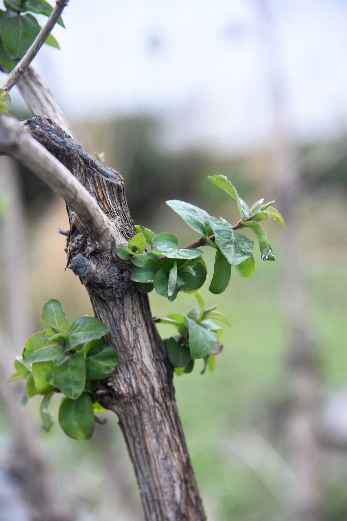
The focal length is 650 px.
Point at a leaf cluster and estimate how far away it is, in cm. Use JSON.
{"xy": [188, 259], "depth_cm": 35.7}
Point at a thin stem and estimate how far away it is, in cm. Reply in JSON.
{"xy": [211, 238], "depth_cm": 35.6}
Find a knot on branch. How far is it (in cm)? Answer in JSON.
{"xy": [102, 275], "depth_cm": 34.9}
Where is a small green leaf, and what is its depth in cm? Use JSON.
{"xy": [231, 242], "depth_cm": 34.5}
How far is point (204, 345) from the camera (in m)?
0.38
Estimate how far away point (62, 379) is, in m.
0.36
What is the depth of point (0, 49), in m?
0.42
